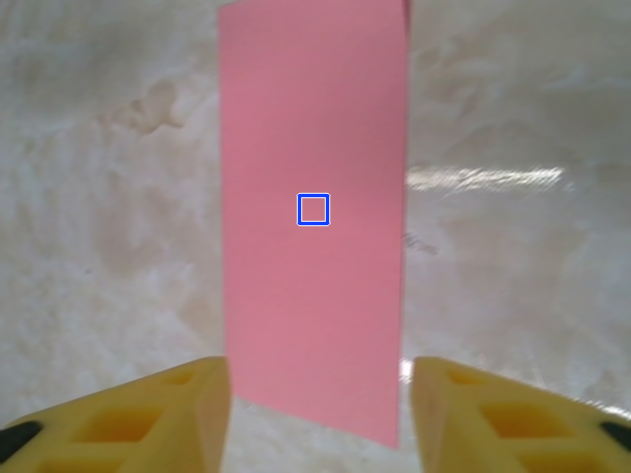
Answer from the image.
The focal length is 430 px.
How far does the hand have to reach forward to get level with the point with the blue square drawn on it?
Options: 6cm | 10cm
10cm
